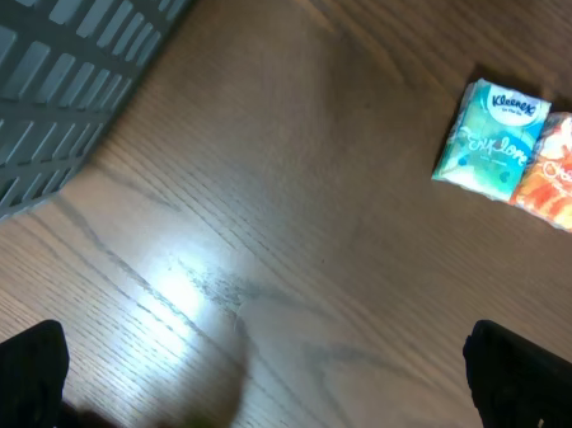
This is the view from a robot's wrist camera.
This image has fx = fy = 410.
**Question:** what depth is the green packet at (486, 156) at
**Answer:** 28.4 cm

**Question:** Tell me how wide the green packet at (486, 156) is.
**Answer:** 5.5 cm

